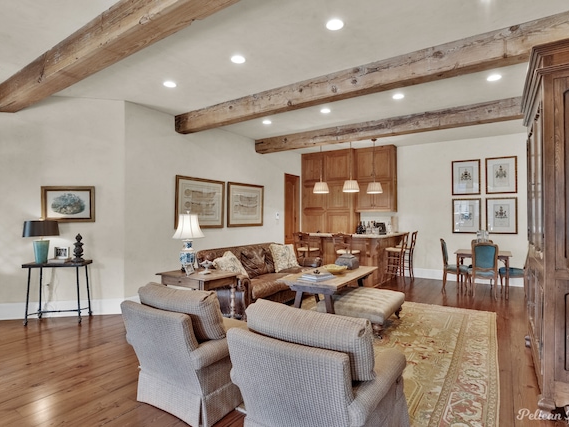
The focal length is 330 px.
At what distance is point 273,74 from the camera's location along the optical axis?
370 cm

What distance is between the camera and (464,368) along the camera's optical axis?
2.79 m

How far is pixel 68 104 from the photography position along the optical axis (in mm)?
4507

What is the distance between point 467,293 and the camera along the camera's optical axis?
5.47 m

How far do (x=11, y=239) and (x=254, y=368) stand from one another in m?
4.35

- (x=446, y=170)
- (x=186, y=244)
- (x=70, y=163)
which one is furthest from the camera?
(x=446, y=170)

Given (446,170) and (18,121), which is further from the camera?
(446,170)

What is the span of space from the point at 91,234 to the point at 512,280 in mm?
7189

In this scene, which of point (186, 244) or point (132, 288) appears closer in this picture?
point (186, 244)

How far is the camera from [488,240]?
5.75m

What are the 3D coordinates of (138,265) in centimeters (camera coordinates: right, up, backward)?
(-207, -74, -476)

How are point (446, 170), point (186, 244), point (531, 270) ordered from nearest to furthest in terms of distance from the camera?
point (531, 270), point (186, 244), point (446, 170)

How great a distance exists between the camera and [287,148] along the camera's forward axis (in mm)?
6595

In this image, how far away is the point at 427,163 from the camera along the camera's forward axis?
23.1 ft

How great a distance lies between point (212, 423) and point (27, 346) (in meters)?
2.57

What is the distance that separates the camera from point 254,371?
63.6 inches

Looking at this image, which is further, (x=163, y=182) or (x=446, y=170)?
(x=446, y=170)

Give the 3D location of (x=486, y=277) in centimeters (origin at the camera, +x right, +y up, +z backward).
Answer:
(324, -102, -517)

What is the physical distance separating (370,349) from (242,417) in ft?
3.87

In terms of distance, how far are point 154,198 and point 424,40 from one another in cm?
401

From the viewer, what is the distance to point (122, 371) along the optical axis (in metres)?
2.86

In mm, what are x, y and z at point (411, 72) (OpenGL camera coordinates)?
(1235, 1369, -3156)

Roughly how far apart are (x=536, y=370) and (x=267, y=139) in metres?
5.55
